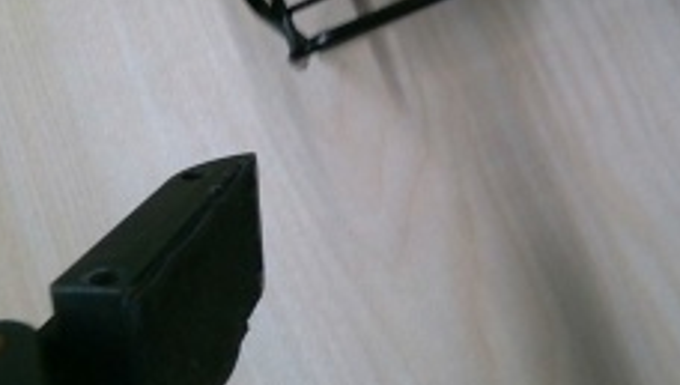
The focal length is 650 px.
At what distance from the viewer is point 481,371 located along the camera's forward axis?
16.7cm

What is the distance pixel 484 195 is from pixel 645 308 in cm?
5.0

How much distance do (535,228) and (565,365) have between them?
3.5 centimetres

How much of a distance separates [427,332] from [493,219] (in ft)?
0.112

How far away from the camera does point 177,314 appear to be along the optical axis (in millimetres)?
73

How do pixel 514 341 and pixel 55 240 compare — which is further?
pixel 55 240

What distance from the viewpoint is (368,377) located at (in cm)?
17.4

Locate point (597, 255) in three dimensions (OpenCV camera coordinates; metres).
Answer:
(0.067, 0.016, 0.161)

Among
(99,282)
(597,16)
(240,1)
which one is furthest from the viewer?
(240,1)

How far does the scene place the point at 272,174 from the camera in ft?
0.605

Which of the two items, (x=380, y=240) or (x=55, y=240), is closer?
(x=380, y=240)

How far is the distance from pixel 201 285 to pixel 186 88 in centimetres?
12.4

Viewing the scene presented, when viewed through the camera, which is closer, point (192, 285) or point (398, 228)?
point (192, 285)

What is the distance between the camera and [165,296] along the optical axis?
0.071m

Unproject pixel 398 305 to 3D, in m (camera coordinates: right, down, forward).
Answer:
(0.016, 0.030, 0.173)

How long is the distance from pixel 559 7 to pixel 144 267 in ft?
0.449

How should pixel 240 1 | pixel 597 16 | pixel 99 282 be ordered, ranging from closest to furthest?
1. pixel 99 282
2. pixel 597 16
3. pixel 240 1

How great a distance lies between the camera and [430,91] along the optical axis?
0.173 metres

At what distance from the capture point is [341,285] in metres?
0.178

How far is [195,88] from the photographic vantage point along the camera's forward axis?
192mm

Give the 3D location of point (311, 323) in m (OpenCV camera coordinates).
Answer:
(-0.007, 0.035, 0.179)

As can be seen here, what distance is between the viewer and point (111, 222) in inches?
7.70
